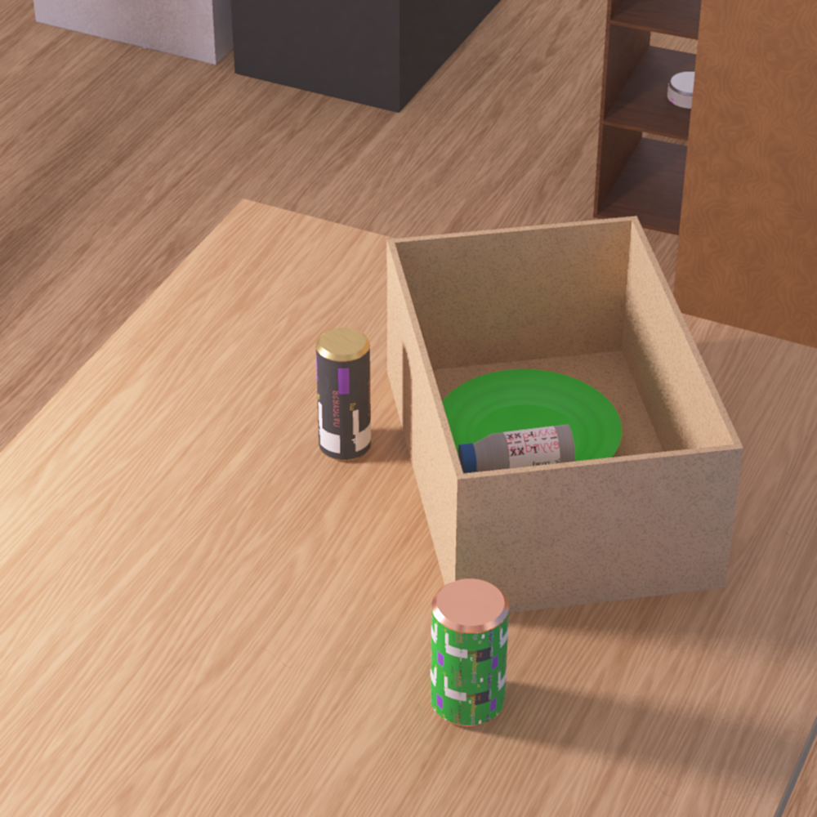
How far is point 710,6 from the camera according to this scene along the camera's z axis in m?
3.349

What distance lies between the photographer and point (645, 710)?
1.916 metres

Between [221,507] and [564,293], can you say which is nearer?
[221,507]

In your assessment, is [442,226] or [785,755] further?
[442,226]

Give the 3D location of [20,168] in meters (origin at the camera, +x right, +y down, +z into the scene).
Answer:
(-0.751, -0.464, 4.191)

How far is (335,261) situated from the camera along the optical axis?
2461 millimetres

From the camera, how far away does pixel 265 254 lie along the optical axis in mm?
2471

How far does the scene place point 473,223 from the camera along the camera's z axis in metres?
4.047

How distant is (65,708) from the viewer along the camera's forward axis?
191.5 cm

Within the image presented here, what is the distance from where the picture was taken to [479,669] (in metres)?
1.852

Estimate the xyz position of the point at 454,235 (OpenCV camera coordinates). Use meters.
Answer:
(0.047, -0.175, 2.198)

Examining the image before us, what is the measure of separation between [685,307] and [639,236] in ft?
4.992

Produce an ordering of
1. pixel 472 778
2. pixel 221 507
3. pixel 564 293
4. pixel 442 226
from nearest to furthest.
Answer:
1. pixel 472 778
2. pixel 221 507
3. pixel 564 293
4. pixel 442 226

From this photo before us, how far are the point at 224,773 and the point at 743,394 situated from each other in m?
0.734

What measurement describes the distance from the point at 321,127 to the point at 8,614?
243.3cm

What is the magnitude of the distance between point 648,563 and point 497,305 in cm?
38.1

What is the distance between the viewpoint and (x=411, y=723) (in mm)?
1902
